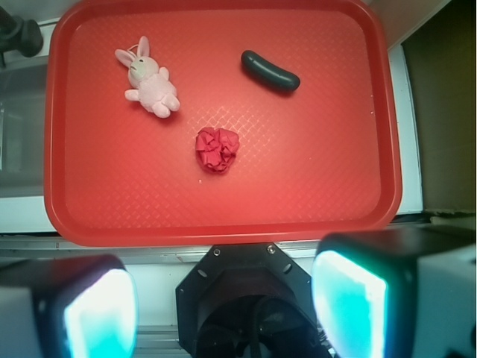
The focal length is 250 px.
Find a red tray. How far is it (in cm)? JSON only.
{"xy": [223, 224], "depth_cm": 27.8}
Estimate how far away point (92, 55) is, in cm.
28.5
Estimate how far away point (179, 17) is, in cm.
28.9
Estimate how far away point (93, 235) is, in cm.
26.6
